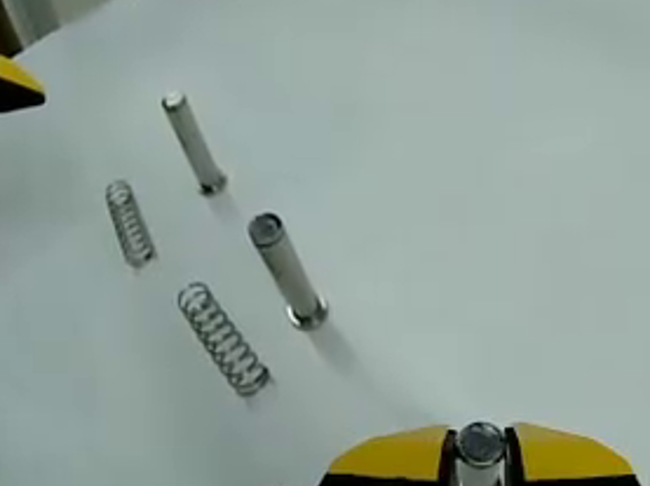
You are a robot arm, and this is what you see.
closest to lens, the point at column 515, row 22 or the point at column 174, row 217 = point at column 174, row 217
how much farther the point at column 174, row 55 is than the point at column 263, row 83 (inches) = 2.0
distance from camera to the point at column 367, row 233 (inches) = 8.7
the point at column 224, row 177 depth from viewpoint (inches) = 10.3
